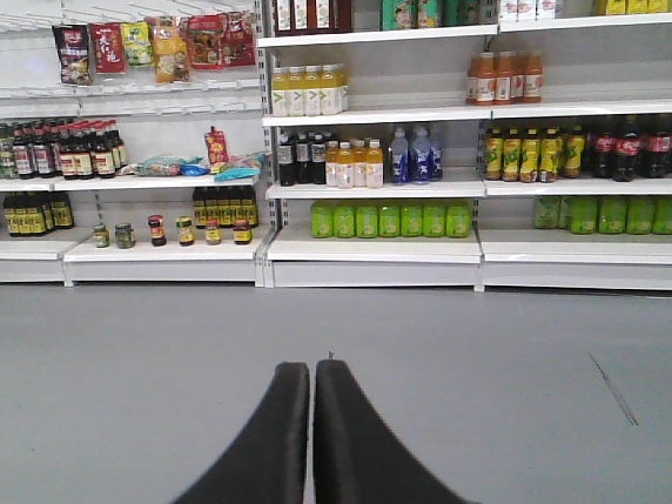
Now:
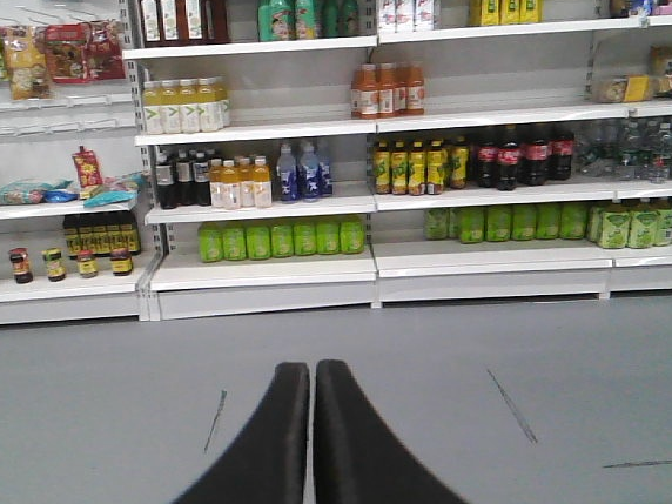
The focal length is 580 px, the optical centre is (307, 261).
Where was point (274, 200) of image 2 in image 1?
[385, 181]
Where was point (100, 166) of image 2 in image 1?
[227, 145]
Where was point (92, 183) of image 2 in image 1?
[219, 161]
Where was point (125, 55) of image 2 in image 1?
[257, 43]
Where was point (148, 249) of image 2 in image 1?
[264, 223]
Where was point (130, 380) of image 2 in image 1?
[248, 335]
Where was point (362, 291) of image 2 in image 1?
[465, 274]
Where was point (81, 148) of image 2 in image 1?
[212, 128]
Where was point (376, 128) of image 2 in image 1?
[491, 114]
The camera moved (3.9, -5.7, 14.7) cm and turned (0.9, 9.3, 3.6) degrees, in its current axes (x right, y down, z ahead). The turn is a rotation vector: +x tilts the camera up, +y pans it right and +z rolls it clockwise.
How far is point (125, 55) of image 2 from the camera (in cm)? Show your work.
Same point in image 1: (257, 43)
Lens distortion: small
Without the rotation = (257, 43) rotated by (-0.9, -9.3, -3.6) degrees = (147, 54)
Parallax in x = 147 - 125 = 22 px
Pixels from centre = 147 - 307 = -160 px
Depth = (focal length · move right - pixels from centre · move ahead) / parallax = (580 · 3.9 - (-160) · 14.7) / 22 = (2262 - (-2352)) / 22 = 4614 / 22 = 209.7 cm
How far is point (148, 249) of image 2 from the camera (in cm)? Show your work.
Same point in image 1: (264, 223)
Lens distortion: small
Without the rotation = (264, 223) rotated by (-0.9, -9.3, -3.6) degrees = (165, 237)
Parallax in x = 165 - 148 = 17 px
Pixels from centre = 165 - 307 = -142 px
Depth = (focal length · move right - pixels from centre · move ahead) / parallax = (580 · 3.9 - (-142) · 14.7) / 17 = (2262 - (-2087.4)) / 17 = 4349.4 / 17 = 255.8 cm
